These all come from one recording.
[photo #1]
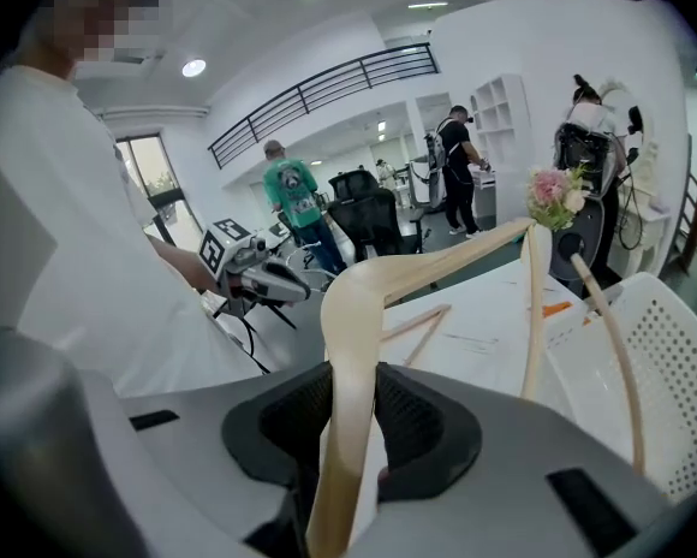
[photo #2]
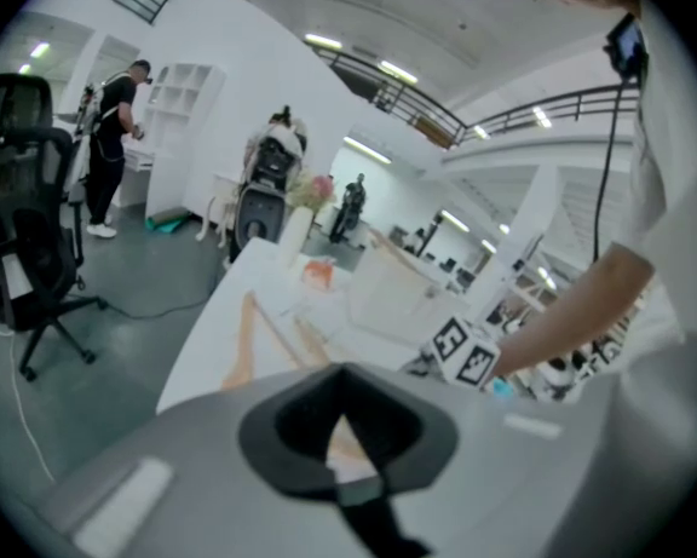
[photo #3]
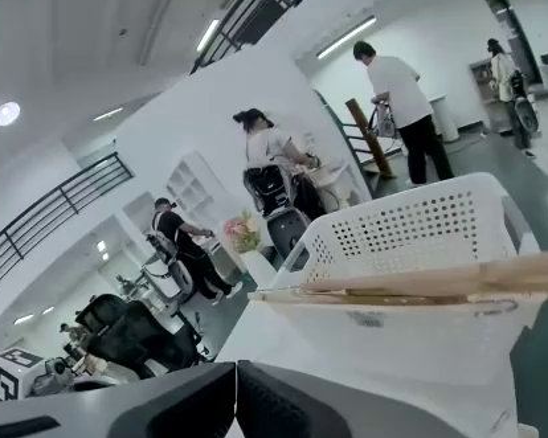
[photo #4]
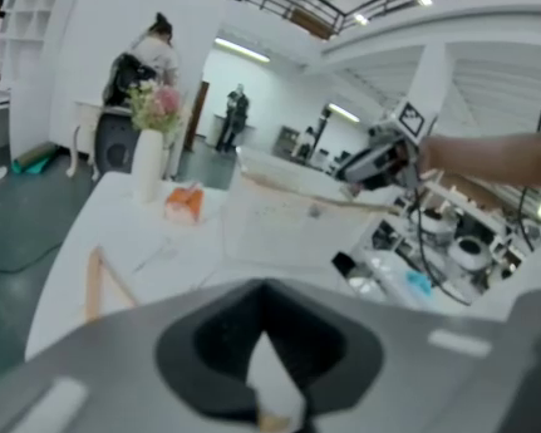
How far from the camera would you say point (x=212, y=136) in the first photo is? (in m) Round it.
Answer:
About 3.5 metres.
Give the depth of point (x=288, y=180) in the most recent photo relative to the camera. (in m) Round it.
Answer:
About 0.6 metres.
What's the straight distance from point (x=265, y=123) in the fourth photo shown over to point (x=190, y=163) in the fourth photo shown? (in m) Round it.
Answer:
About 2.3 metres.
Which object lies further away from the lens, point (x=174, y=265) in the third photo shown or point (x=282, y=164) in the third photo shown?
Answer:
Point (x=174, y=265) in the third photo shown.
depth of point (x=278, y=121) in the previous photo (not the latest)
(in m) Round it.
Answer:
About 2.0 metres.
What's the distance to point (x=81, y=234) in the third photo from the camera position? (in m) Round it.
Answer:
About 2.9 metres.
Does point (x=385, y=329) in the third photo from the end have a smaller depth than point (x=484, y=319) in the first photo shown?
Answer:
No.
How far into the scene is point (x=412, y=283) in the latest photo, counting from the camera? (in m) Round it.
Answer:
About 1.5 metres.
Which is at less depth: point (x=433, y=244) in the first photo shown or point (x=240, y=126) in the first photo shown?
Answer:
Point (x=433, y=244) in the first photo shown.
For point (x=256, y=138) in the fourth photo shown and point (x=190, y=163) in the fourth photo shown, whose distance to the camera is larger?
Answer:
Point (x=256, y=138) in the fourth photo shown.
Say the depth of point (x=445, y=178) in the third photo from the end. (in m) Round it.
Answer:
About 3.1 metres.
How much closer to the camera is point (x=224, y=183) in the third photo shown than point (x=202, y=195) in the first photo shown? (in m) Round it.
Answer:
0.9 metres.
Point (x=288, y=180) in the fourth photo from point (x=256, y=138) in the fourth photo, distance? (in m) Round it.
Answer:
About 4.0 metres.
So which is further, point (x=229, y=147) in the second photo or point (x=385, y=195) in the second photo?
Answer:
Point (x=385, y=195) in the second photo.
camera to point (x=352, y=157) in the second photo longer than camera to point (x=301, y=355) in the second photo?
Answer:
Yes.
